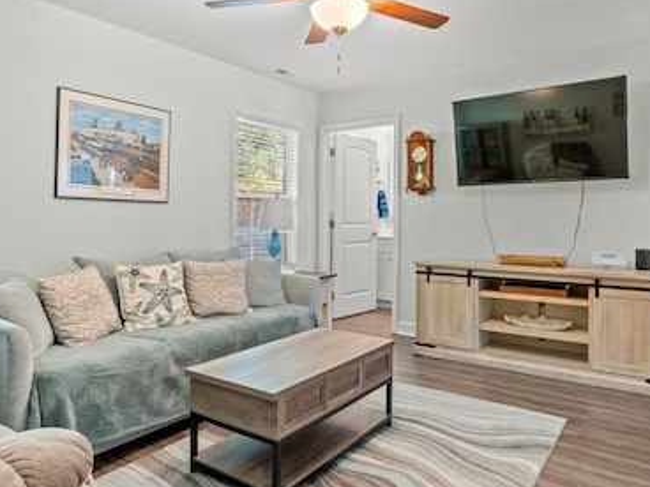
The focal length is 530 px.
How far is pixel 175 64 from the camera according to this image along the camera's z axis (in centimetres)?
401

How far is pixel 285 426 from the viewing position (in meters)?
2.13

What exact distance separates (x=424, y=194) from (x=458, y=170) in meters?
0.51

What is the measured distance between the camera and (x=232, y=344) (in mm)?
3176

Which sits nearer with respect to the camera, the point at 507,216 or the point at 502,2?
the point at 502,2

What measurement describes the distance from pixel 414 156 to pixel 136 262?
2693mm

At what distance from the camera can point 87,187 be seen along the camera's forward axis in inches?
136

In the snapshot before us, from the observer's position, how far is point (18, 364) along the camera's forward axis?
7.10 ft

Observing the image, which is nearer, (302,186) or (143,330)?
(143,330)

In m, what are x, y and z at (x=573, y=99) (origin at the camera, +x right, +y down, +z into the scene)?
(1.82, -1.06, 3.86)

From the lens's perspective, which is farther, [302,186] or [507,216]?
[302,186]

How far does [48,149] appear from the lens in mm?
3242

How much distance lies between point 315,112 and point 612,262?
3130mm

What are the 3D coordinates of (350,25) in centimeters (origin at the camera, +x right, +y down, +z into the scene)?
(12, -101, 237)

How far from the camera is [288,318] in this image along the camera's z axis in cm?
368

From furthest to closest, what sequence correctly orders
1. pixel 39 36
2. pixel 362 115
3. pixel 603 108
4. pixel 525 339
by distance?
pixel 362 115, pixel 525 339, pixel 603 108, pixel 39 36

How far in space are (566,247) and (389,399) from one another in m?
2.24

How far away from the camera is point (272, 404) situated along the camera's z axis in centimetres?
209

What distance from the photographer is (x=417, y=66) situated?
14.9 ft

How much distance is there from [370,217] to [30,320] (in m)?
4.20

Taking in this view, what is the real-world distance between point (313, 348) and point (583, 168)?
2547mm

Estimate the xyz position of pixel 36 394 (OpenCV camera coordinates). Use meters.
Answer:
(-1.24, 0.64, 2.26)

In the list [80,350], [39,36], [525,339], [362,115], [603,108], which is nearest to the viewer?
[80,350]
